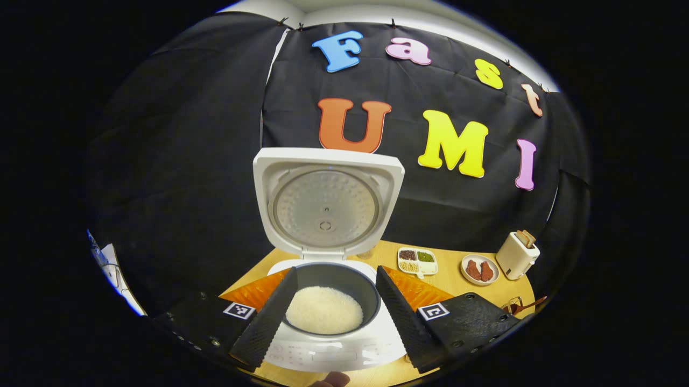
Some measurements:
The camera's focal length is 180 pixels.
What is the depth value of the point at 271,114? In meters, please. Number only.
0.649

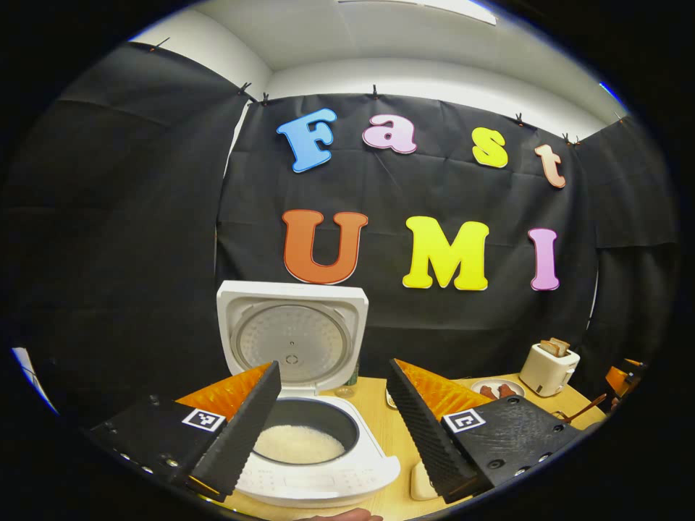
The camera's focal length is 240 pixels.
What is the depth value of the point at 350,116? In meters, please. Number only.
0.797

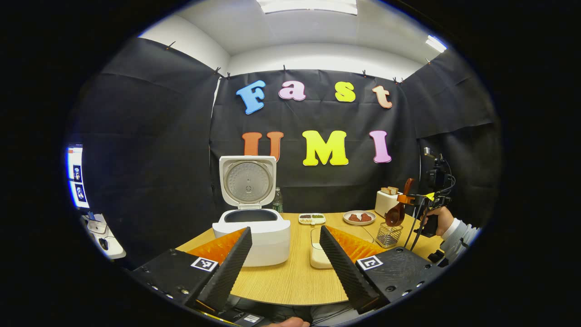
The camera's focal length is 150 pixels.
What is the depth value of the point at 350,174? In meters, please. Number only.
0.983

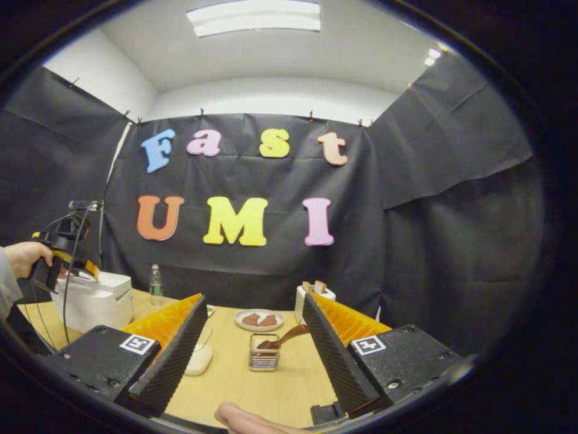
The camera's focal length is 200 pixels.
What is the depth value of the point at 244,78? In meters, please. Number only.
1.967

